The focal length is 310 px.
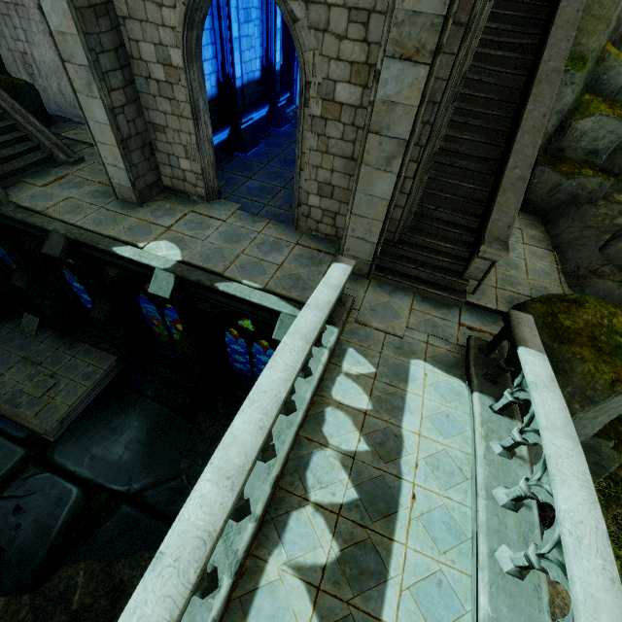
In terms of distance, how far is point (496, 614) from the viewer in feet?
10.3

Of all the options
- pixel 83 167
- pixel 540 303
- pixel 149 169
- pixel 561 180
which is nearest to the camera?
pixel 540 303

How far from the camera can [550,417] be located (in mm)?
3523

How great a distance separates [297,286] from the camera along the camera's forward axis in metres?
7.12

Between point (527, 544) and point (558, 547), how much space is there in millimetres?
892

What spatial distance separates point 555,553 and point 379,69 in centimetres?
629

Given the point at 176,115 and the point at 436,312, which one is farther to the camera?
the point at 176,115

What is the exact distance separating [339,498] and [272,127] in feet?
46.3

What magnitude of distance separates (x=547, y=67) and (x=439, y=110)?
3548 mm

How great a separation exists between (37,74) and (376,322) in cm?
1532

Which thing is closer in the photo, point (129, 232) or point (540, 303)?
point (540, 303)

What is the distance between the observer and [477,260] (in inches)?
264

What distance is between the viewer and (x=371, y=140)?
543 cm

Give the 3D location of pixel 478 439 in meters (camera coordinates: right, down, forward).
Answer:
(2.41, 1.85, 4.48)

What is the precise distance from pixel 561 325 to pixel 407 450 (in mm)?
4180

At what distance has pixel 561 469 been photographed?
3.06 m

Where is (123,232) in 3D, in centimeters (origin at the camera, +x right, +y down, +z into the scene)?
(-472, -197, 784)

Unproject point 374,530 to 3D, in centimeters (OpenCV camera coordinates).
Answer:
(78, 267, 379)

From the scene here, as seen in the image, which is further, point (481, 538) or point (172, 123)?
point (172, 123)

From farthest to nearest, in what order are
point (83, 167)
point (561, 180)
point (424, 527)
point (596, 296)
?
1. point (83, 167)
2. point (561, 180)
3. point (596, 296)
4. point (424, 527)

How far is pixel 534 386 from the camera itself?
388cm

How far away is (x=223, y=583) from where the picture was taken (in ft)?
10.2

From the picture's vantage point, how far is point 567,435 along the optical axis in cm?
336
